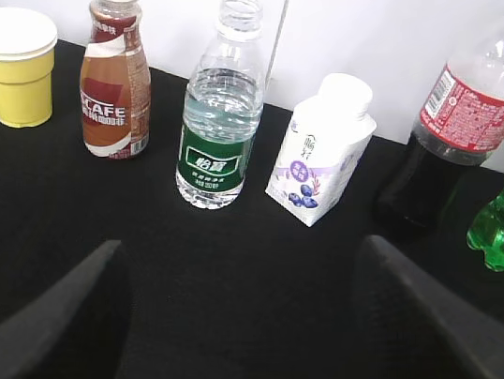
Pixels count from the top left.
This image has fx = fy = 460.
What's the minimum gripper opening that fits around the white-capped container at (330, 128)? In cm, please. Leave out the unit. 6.4
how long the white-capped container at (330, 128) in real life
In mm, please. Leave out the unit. 121
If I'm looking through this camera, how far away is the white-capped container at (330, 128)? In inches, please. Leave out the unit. 13.5
